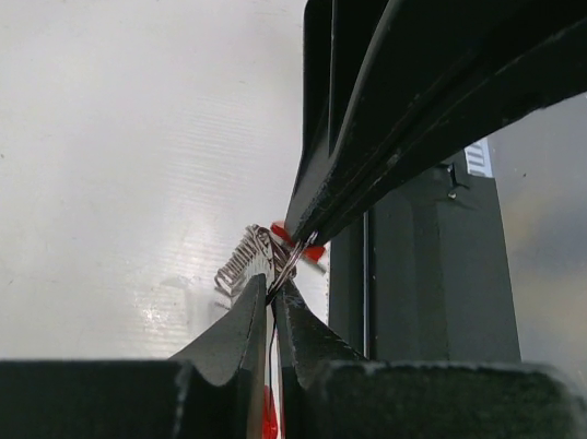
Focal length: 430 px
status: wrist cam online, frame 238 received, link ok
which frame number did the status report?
Frame 238.
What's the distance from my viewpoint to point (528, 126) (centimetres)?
Approximately 47.8 cm.
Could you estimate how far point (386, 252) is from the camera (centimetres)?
Approximately 36.8 cm.
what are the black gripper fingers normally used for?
They're for grasping and holding objects.
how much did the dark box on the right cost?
Can't tell from the photo.
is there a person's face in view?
No, no face visible.
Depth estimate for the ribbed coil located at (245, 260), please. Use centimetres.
Approximately 17.7 cm.
